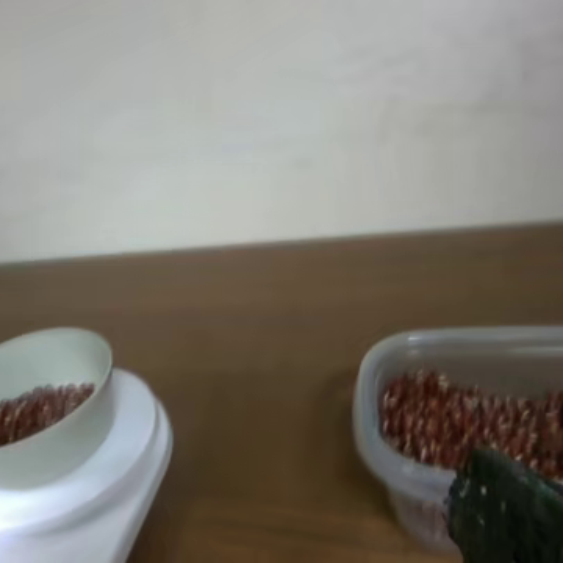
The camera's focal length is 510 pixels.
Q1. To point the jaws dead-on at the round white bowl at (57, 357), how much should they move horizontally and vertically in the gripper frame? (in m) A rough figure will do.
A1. left: 0.12 m / down: 0.14 m

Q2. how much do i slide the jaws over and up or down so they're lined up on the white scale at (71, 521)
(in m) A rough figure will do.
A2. left: 0.09 m / down: 0.18 m

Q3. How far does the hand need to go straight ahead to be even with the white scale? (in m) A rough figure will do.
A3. about 0.14 m

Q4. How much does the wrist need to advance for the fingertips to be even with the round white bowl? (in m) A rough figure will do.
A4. about 0.25 m

